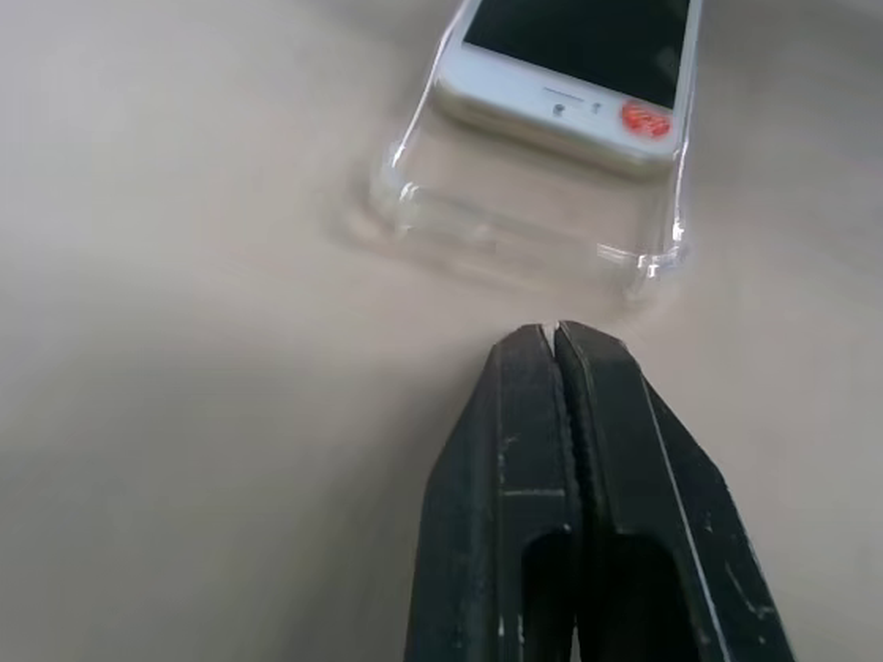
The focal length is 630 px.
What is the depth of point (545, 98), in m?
0.124
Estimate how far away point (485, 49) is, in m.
0.127
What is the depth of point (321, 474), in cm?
9.0
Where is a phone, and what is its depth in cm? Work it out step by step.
Pixel: (567, 57)
Opposite edges: (450, 32), (695, 59)
Apparent size = √((695 − 450)² + (59 − 32)²) = 246 px
Physical size ≈ 5.5 cm
Distance from the camera = focal length × physical size / apparent size = 630 × 5.5 / 246 = 14.1 cm
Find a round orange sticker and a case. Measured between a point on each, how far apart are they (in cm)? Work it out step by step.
Round orange sticker: at (642, 120), depth ≈ 12.6 cm
Case: at (515, 209), depth ≈ 12.0 cm
Difference in the image plane ≈ 3.2 cm
Depth difference = 12.6 − 12.0 = 0.6 cm
Distance = √(difference in the image plane² + depth difference²) = √(3.2² + 0.6²) = 3.3 cm
